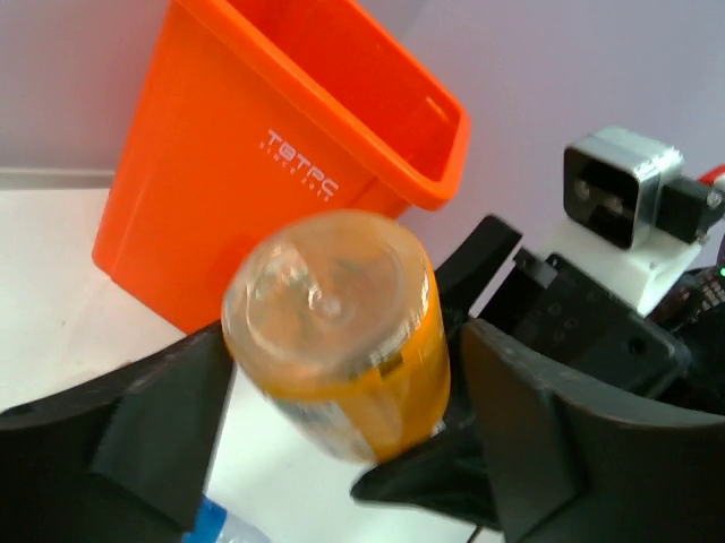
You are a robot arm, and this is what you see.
Q1. So how far away from us is the bin near x=227, y=192 in this picture?
A1. around 16.6 inches

Q2. So how far away from us is the spot at pixel x=407, y=125 in this picture?
A2. around 23.1 inches

Q3. So how far away from us is the spot at pixel x=129, y=54 in this picture?
A3. around 20.4 inches

